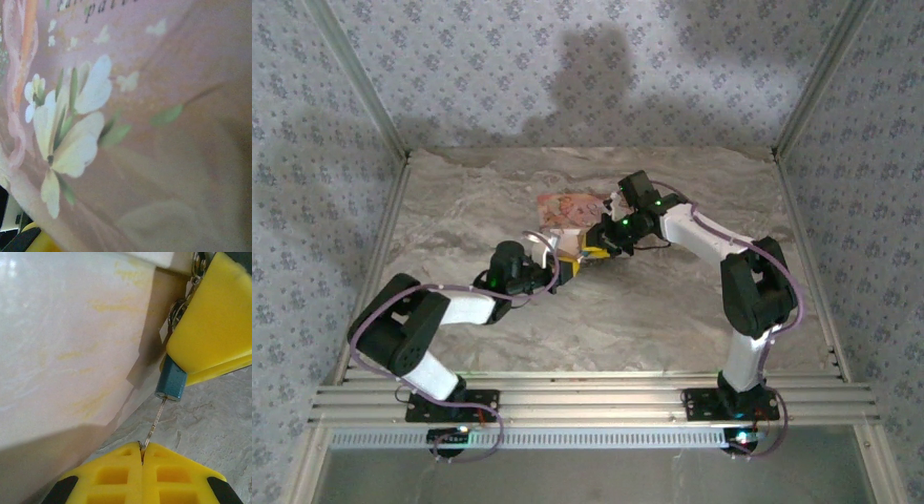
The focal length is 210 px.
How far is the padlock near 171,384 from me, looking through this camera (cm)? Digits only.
8.0
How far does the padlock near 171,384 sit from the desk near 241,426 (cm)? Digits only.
30.2
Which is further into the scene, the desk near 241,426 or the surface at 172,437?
desk near 241,426
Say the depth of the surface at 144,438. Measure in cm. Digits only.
21.4
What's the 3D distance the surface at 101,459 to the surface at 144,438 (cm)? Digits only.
14.5
